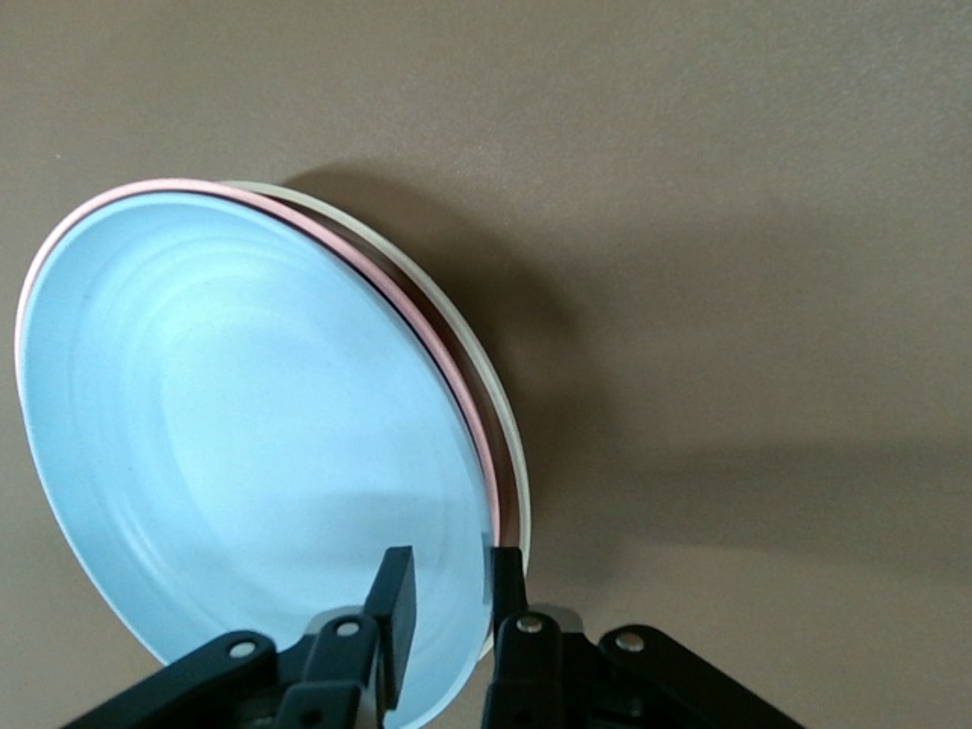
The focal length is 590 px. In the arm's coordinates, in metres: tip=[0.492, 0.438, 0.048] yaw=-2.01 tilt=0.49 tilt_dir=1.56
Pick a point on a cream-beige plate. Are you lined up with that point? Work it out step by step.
Cream-beige plate: at (511, 445)
Spot straight below the gripper: (477, 548)
Gap right in the picture ~ 0.009 m
Gap up in the picture ~ 0.034 m
Picture right, in the arm's axes = (cos(yaw), sin(yaw)) = (cos(-2.01), sin(-2.01)) = (-0.425, -0.905)
Picture up, in the arm's axes = (-sin(yaw), cos(yaw)) = (0.905, -0.425)
Move = gap right * picture right + gap up * picture up = 0.009 * (-0.425, -0.905) + 0.034 * (0.905, -0.425) = (0.027, -0.023) m
Goal = tip + move = (0.492, 0.438) + (0.027, -0.023) = (0.519, 0.415) m
Length of the move = sqrt(0.027**2 + (-0.023)**2) = 0.035 m
Lined up (within 0.02 m)? 0.035 >= 0.02, so no
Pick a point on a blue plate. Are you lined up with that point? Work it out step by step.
Blue plate: at (243, 441)
Spot straight below the gripper: (477, 548)
Gap right in the picture ~ -0.095 m
Gap up in the picture ~ 0.016 m
Picture right, in the arm's axes = (cos(yaw), sin(yaw)) = (cos(-2.01), sin(-2.01)) = (-0.425, -0.905)
Picture up, in the arm's axes = (-sin(yaw), cos(yaw)) = (0.905, -0.425)
Move = gap right * picture right + gap up * picture up = -0.095 * (-0.425, -0.905) + 0.016 * (0.905, -0.425) = (0.055, 0.079) m
Goal = tip + move = (0.492, 0.438) + (0.055, 0.079) = (0.547, 0.517) m
Length of the move = sqrt(0.055**2 + 0.079**2) = 0.096 m
Lined up (within 0.02 m)? 0.096 >= 0.02, so no
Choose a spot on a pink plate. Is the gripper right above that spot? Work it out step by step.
Pink plate: at (442, 359)
Spot straight below the gripper: (477, 548)
Gap right in the picture ~ -0.003 m
Gap up in the picture ~ 0.063 m
Picture right, in the arm's axes = (cos(yaw), sin(yaw)) = (cos(-2.01), sin(-2.01)) = (-0.425, -0.905)
Picture up, in the arm's axes = (-sin(yaw), cos(yaw)) = (0.905, -0.425)
Move = gap right * picture right + gap up * picture up = -0.003 * (-0.425, -0.905) + 0.063 * (0.905, -0.425) = (0.058, -0.024) m
Goal = tip + move = (0.492, 0.438) + (0.058, -0.024) = (0.550, 0.414) m
Length of the move = sqrt(0.058**2 + (-0.024)**2) = 0.063 m
Lined up (within 0.02 m)? 0.063 >= 0.02, so no
